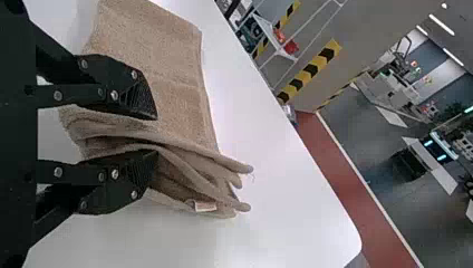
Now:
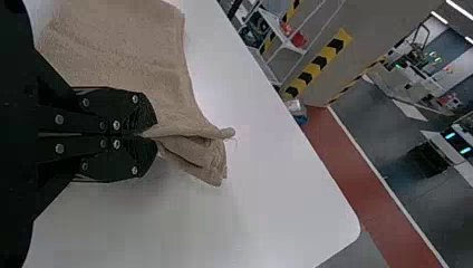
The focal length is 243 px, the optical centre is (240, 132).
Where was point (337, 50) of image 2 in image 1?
[328, 59]
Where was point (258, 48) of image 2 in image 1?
[250, 53]
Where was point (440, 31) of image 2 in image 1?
[420, 42]
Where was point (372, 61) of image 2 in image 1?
[359, 71]
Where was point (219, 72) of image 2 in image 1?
[232, 90]
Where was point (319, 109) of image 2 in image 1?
[308, 115]
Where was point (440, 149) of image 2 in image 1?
[418, 154]
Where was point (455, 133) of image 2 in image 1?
[433, 140]
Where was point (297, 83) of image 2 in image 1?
[288, 89]
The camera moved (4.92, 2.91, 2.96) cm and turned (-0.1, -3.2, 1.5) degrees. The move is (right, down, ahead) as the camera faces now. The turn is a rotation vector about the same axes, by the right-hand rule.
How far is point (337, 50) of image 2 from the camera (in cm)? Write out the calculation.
In image 1: (328, 59)
Lens distortion: small
Corrected for the turn = (328, 59) rotated by (0.1, 3.2, -1.5) degrees = (342, 54)
Disparity in x = 342 - 337 = 5 px, too small to triangulate
Estimated depth ≈ 205.3 cm
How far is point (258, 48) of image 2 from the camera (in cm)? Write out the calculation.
In image 1: (250, 53)
Lens distortion: small
Corrected for the turn = (250, 53) rotated by (0.1, 3.2, -1.5) degrees = (262, 52)
Disparity in x = 262 - 258 = 4 px, too small to triangulate
Estimated depth ≈ 273.9 cm
